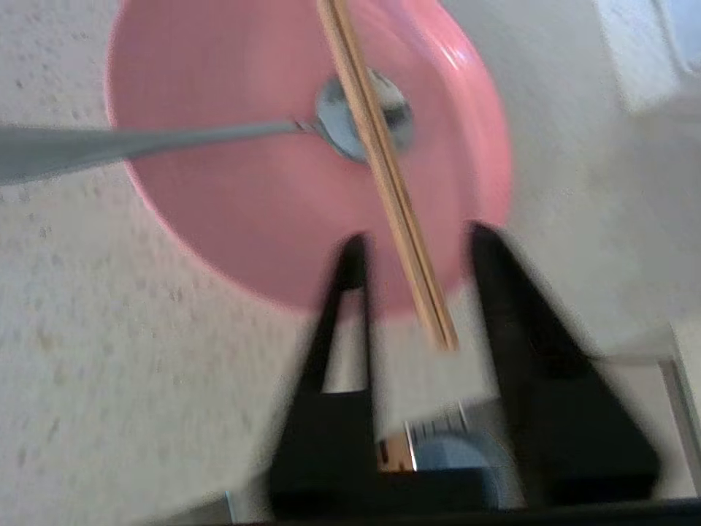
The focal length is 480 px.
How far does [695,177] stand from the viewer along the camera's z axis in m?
0.411

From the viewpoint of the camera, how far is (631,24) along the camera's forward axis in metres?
0.366

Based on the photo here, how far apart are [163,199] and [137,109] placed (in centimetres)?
4.2

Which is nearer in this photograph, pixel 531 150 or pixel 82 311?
pixel 82 311

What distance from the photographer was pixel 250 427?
0.700 ft

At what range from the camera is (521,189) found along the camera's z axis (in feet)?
1.033

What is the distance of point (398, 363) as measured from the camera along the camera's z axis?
0.249 m

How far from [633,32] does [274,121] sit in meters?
0.316

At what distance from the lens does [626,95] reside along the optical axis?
37.8 centimetres

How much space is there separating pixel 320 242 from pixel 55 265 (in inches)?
4.31

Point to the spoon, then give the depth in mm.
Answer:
(140, 139), 205 mm

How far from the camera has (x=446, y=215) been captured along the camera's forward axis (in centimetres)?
26.2

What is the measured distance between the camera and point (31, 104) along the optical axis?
0.209 m

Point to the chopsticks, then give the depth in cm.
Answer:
[389, 168], 24.0 cm

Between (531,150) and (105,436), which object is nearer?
(105,436)

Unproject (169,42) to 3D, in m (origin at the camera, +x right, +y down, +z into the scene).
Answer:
(-0.082, -0.100, 0.224)

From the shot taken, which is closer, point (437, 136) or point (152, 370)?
point (152, 370)

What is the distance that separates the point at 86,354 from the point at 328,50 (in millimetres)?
188

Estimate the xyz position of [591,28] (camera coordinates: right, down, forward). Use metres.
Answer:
(0.208, -0.203, 0.394)
